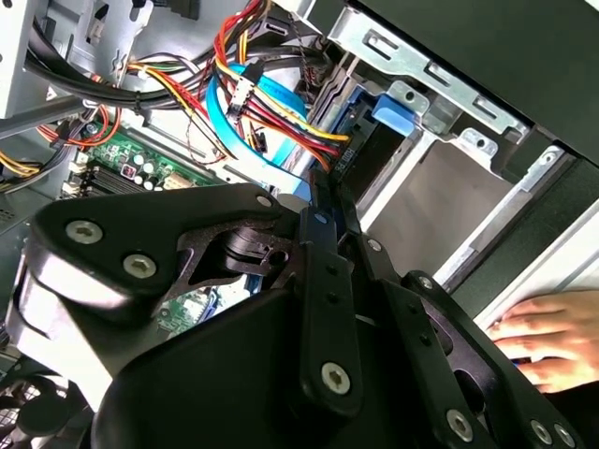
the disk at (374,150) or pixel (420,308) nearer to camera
pixel (420,308)
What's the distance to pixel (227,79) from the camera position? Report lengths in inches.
about 5.8 in
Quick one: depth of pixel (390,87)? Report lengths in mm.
about 141 mm
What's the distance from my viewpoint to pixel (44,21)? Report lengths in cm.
about 26.0 cm
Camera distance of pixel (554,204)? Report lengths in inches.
about 5.7 in
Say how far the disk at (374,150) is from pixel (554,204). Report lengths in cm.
about 7.4 cm
